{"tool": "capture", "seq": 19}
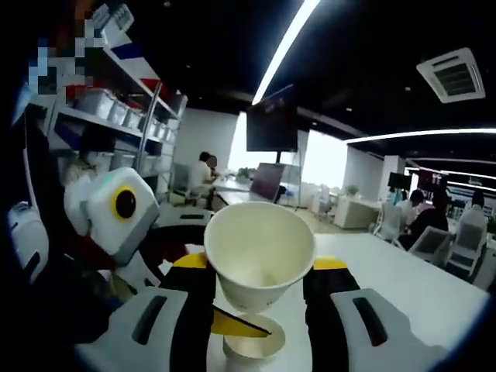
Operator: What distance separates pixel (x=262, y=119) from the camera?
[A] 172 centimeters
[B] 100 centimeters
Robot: B
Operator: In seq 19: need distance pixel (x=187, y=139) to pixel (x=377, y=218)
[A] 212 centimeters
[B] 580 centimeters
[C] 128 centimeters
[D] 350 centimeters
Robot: B
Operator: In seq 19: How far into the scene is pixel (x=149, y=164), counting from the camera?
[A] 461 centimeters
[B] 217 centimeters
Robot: B
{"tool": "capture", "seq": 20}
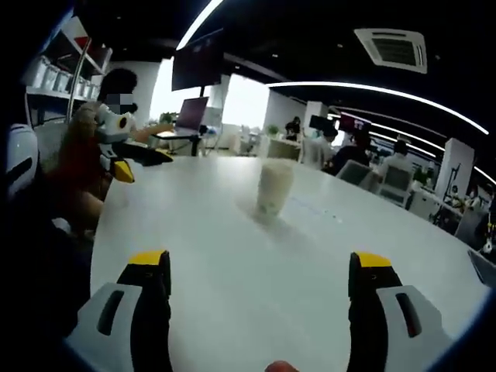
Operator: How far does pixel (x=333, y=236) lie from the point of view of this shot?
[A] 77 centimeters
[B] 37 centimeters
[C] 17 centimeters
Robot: B
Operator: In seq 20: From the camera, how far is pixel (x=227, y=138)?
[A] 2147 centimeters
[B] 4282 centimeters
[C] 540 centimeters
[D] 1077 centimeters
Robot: C
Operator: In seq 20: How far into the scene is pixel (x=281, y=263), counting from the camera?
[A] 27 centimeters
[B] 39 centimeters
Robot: A
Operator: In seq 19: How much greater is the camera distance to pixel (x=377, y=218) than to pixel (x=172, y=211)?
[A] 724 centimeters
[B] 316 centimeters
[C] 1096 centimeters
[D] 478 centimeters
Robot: B
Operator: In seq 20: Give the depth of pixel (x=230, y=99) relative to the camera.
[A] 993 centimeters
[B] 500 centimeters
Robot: B
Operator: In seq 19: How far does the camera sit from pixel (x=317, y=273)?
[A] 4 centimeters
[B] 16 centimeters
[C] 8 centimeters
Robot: C
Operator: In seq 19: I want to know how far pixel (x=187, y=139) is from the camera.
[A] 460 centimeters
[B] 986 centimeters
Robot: A
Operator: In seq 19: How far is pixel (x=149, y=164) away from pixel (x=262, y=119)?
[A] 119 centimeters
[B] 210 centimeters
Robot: B
